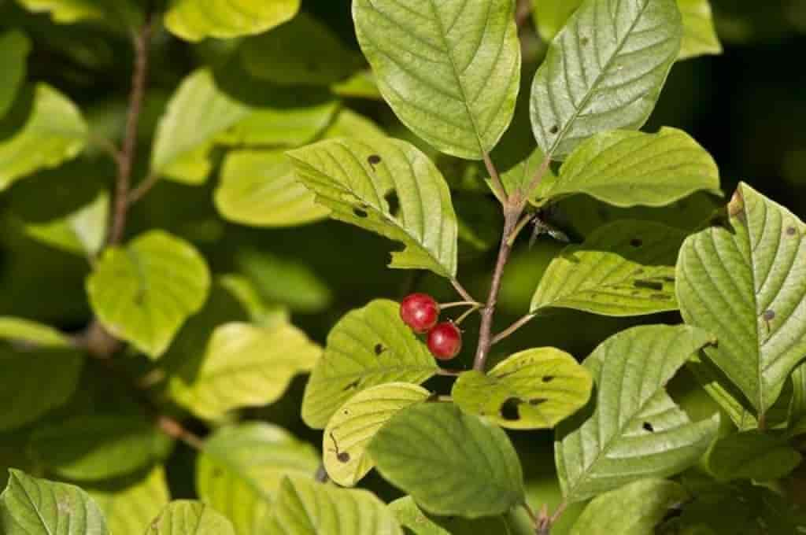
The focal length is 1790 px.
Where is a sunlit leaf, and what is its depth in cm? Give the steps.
Position in the image: (632, 414)
Endpoints: (582, 499), (682, 326)
Apparent size = sqrt((682 - 582)^2 + (499 - 326)^2) = 200 px
Physical size ≈ 3.9 cm
Distance = focal length * physical size / apparent size = 1790 * 3.9 / 200 = 34.9 cm
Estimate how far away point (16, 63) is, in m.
0.534
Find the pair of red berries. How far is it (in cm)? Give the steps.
Position in the image: (427, 323)
Endpoints: (406, 297), (456, 355)
Apparent size = sqrt((456 - 406)^2 + (355 - 297)^2) = 77 px
Physical size ≈ 1.6 cm
Distance = focal length * physical size / apparent size = 1790 * 1.6 / 77 = 37.2 cm
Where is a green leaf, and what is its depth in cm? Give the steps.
Position in the image: (635, 168)
Endpoints: (541, 182), (715, 164)
Apparent size = sqrt((715 - 541)^2 + (182 - 164)^2) = 175 px
Physical size ≈ 3.4 cm
Distance = focal length * physical size / apparent size = 1790 * 3.4 / 175 = 34.8 cm
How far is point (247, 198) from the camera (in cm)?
55.0
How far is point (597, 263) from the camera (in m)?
0.385
